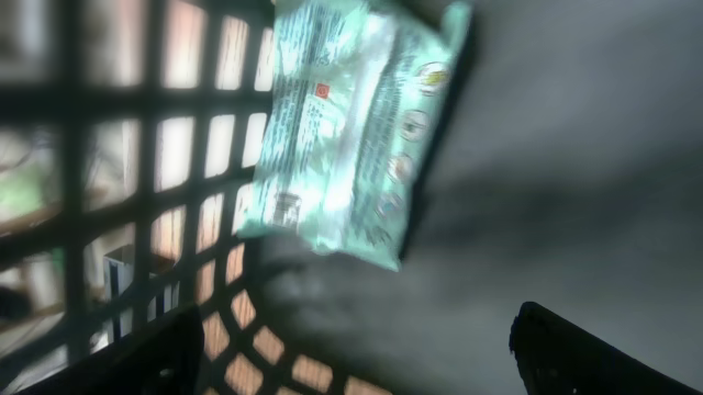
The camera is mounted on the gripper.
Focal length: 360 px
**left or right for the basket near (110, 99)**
Left.

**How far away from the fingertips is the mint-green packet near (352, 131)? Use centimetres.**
7.6 cm.

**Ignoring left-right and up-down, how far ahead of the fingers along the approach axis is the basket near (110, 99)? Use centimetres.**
2.7 cm.

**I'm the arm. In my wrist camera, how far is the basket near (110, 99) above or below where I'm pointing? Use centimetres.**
Up: 5.4 cm.

